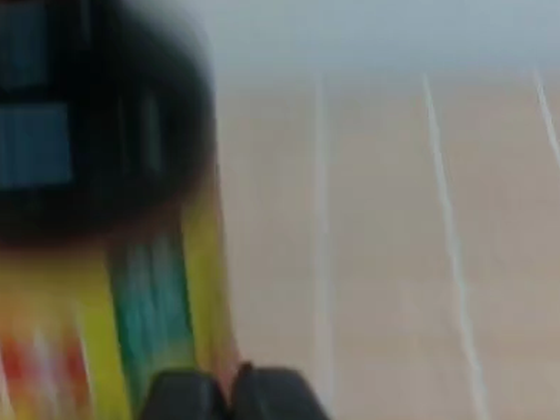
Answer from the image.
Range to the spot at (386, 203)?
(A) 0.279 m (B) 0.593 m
(B)

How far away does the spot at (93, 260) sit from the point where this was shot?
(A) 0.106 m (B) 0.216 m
(B)

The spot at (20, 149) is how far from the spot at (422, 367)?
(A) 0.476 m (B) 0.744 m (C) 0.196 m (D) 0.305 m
(D)

